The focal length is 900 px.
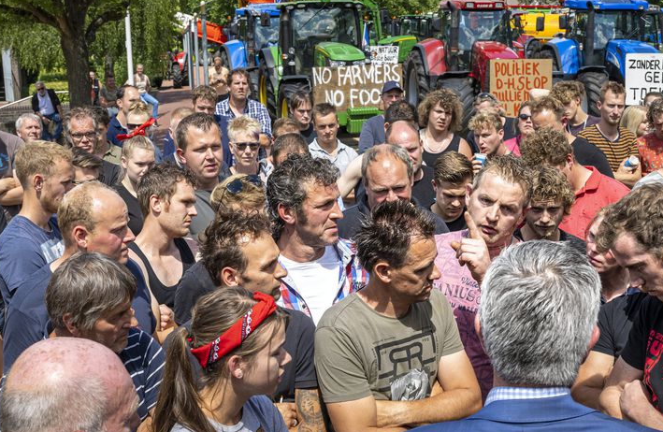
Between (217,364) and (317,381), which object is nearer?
(217,364)

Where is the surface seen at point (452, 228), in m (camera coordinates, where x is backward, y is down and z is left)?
(-5.08, 0.07, -0.68)

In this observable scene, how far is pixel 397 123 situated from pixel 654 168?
2.54 m

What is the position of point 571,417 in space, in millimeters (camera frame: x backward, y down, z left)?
(-1972, 452, -538)

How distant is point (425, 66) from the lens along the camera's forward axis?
1687 centimetres

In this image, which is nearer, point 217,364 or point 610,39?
point 217,364

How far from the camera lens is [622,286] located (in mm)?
4120

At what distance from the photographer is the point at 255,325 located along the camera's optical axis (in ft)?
9.20

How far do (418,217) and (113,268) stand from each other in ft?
3.63

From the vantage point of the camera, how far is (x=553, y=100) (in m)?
7.52

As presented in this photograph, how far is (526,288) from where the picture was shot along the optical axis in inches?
82.8

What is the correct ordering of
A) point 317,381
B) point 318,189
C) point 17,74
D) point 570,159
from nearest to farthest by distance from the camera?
1. point 317,381
2. point 318,189
3. point 570,159
4. point 17,74

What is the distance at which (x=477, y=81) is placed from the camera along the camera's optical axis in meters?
16.9

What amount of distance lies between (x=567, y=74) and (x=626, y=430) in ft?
48.1

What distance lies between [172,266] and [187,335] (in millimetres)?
1840

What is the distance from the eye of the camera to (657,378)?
2941 millimetres

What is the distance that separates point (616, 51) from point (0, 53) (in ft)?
90.9

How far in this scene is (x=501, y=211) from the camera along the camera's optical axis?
4062 millimetres

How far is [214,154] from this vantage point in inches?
242

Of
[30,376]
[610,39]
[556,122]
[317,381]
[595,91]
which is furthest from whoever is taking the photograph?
[610,39]

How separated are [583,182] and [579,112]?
332 centimetres

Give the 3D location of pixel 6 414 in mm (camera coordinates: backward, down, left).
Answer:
(-2152, 460, 746)

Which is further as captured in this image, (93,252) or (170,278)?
(170,278)
